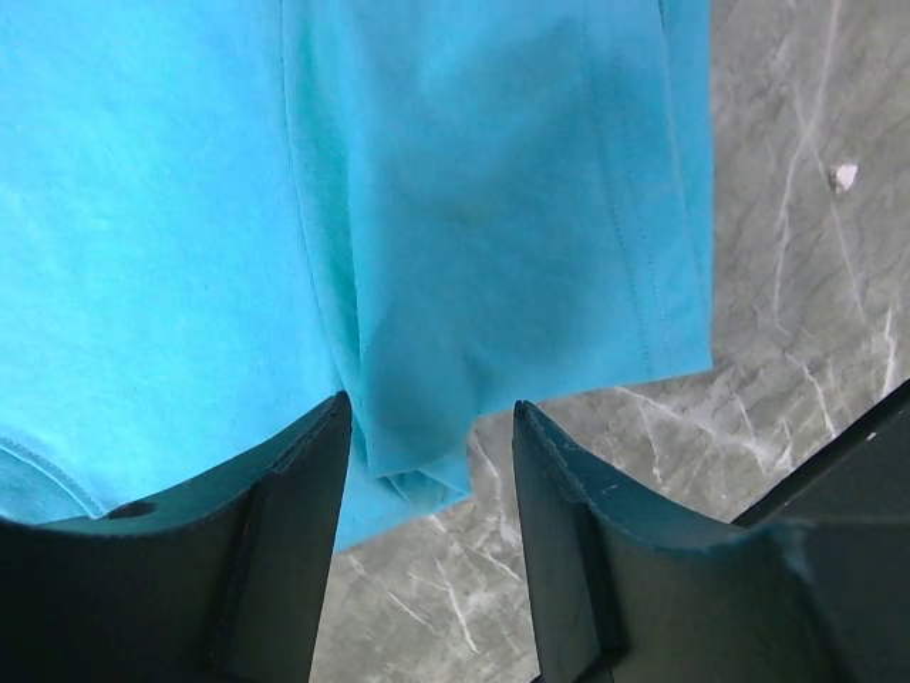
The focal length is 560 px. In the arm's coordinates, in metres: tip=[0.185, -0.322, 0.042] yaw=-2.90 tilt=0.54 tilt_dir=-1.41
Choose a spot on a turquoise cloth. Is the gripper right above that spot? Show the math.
Turquoise cloth: at (434, 209)
Going straight down, the gripper lands at: (431, 382)
Error right in the picture ≈ 0.001 m
Error up in the picture ≈ 0.050 m
Picture right, in the arm's axes = (cos(yaw), sin(yaw)) = (cos(-2.90), sin(-2.90)) = (-0.971, -0.239)
Picture up, in the arm's axes = (-sin(yaw), cos(yaw)) = (0.239, -0.971)
Move = error right · picture right + error up · picture up = 0.001 · (-0.971, -0.239) + 0.050 · (0.239, -0.971) = (0.011, -0.049) m
New position = tip + move = (0.185, -0.322) + (0.011, -0.049) = (0.196, -0.371) m
Length of the move = √(0.011² + (-0.049)²) = 0.050 m
Lined up (within 0.02 m)? 0.050 ≥ 0.02, so no
